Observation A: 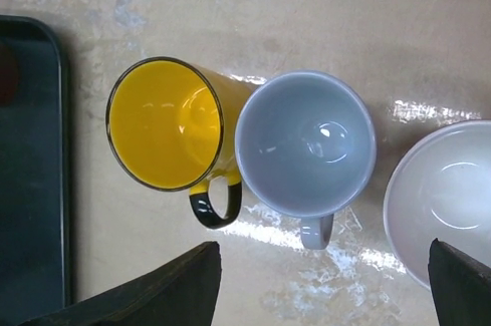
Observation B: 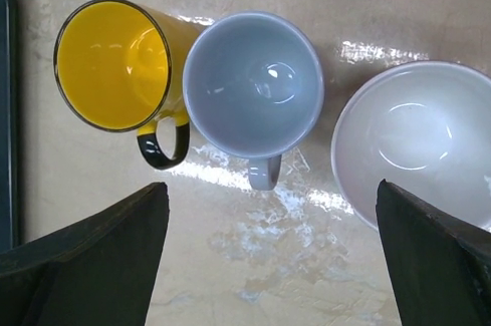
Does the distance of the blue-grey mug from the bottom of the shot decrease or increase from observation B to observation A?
Decrease.
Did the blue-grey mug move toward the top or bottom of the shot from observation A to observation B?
Top.
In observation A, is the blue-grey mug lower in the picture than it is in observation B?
Yes.
